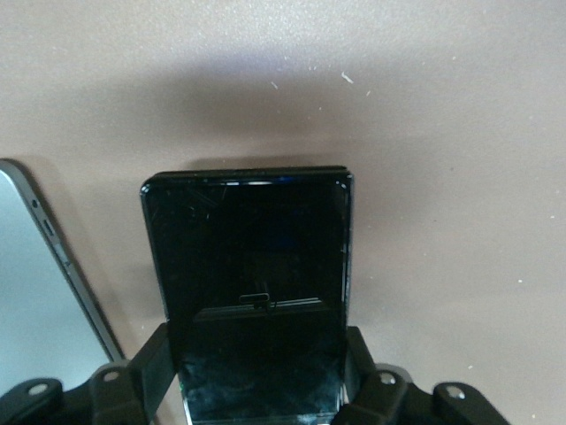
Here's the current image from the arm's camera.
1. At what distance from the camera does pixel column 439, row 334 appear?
187 mm.
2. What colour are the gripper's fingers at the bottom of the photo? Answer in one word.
Black
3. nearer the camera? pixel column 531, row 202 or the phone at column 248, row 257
The phone at column 248, row 257.
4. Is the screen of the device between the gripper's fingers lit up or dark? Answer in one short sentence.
The screen is dark.
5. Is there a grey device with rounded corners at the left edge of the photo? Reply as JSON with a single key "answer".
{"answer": "yes"}
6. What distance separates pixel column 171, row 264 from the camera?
124 mm.
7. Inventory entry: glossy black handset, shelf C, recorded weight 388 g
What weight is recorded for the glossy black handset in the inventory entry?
388 g
